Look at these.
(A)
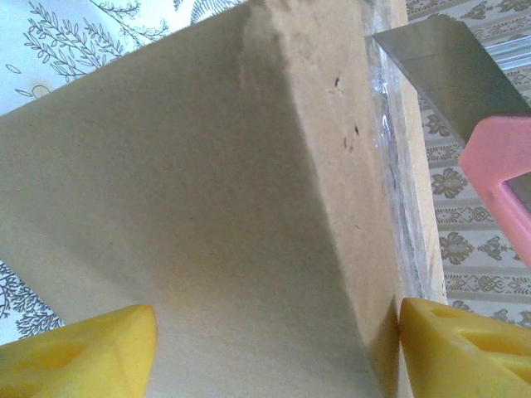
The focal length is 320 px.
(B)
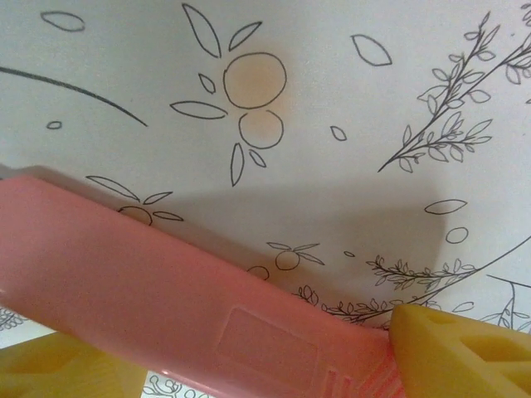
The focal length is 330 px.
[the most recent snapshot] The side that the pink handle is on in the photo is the left.
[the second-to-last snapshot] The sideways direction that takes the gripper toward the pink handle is right.
